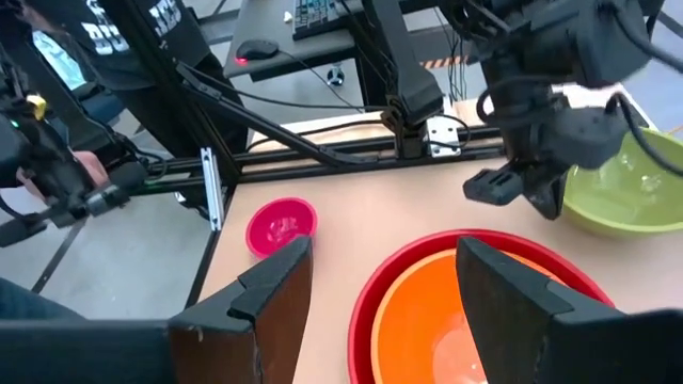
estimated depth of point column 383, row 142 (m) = 0.70
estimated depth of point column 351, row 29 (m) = 0.94
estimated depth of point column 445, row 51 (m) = 2.31
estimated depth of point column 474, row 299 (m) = 0.09
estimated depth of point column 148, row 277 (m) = 1.77
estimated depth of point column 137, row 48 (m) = 0.50
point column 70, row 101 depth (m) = 0.66
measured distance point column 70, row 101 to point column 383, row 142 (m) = 0.62
